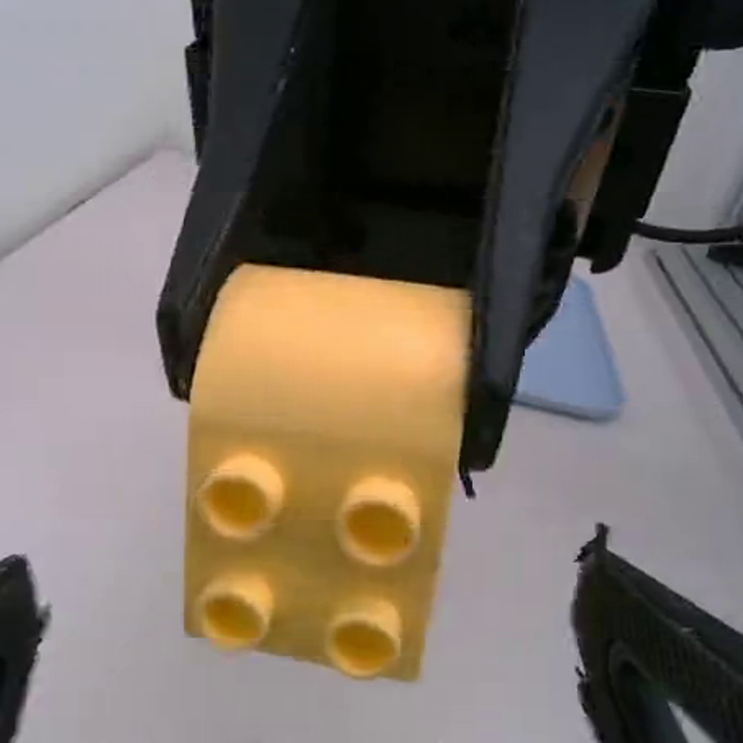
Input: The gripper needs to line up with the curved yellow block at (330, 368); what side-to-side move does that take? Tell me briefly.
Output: Should be 3 mm right.
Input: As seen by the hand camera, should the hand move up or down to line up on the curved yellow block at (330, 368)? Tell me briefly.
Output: Up, in its own frame.
